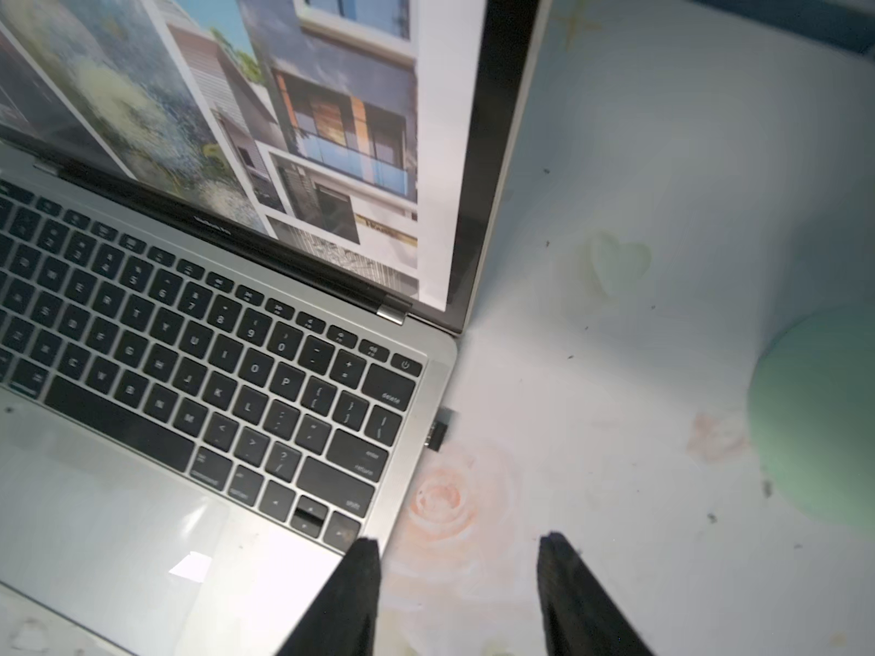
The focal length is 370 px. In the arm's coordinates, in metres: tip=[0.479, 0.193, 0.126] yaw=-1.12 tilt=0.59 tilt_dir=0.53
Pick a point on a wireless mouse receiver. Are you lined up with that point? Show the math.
Wireless mouse receiver: pixel (442, 429)
Going straight down, the gripper lands at: (461, 464)
Gap right in the image ≈ -0.010 m
Gap up in the image ≈ 0.018 m
Image right, in the arm's axes = (cos(yaw), sin(yaw)) = (cos(-1.12), sin(-1.12)) = (0.436, -0.900)
Image up, in the arm's axes = (-sin(yaw), cos(yaw)) = (0.900, 0.436)
Move = gap right × image right + gap up × image up = -0.010 × (0.436, -0.900) + 0.018 × (0.900, 0.436) = (0.012, 0.017) m
New position = tip + move = (0.479, 0.193) + (0.012, 0.017) = (0.491, 0.210) m
Distance to move = √(0.012² + 0.017²) = 0.021 m
Lined up (within 0.02 m)? 0.021 ≥ 0.02, so no
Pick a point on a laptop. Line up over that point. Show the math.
Laptop: pixel (90, 499)
Going straight down, the gripper lands at: (461, 464)
Gap right in the image ≈ -0.207 m
Gap up in the image ≈ -0.021 m
Image right, in the arm's axes = (cos(yaw), sin(yaw)) = (cos(-1.12), sin(-1.12)) = (0.436, -0.900)
Image up, in the arm's axes = (-sin(yaw), cos(yaw)) = (0.900, 0.436)
Move = gap right × image right + gap up × image up = -0.207 × (0.436, -0.900) + (-0.021) × (0.900, 0.436) = (-0.109, 0.177) m
New position = tip + move = (0.479, 0.193) + (-0.109, 0.177) = (0.370, 0.370) m
Distance to move = √((-0.109)² + 0.177²) = 0.208 m
Already lined up (within 0.02 m)? 0.208 ≥ 0.02, so no
